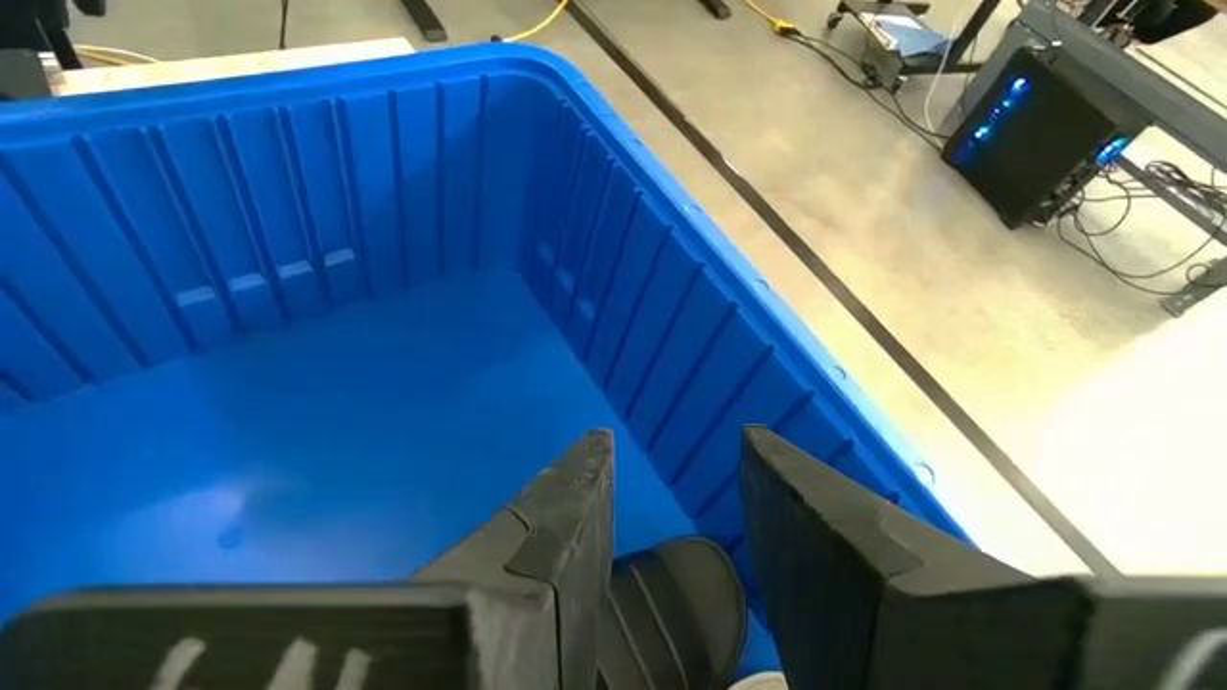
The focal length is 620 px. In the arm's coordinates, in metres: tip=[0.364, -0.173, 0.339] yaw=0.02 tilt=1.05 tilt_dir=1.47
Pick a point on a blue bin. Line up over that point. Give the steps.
Blue bin: pixel (369, 271)
Spot straight below the gripper: below the picture
Gap right in the picture ≈ -0.154 m
Gap up in the picture ≈ 0.296 m
Picture right, in the arm's axes = (cos(yaw), sin(yaw)) = (cos(0.02), sin(0.02)) = (1.000, 0.020)
Picture up, in the arm's axes = (-sin(yaw), cos(yaw)) = (-0.020, 1.000)
Move = gap right · picture right + gap up · picture up = -0.154 · (1.000, 0.020) + 0.296 · (-0.020, 1.000) = (-0.160, 0.293) m
Goal = tip + move = (0.364, -0.173) + (-0.160, 0.293) = (0.204, 0.120) m
Distance to move = √((-0.160)² + 0.293²) = 0.334 m
Lined up before moving (within 0.02 m)? 0.334 ≥ 0.02, so no
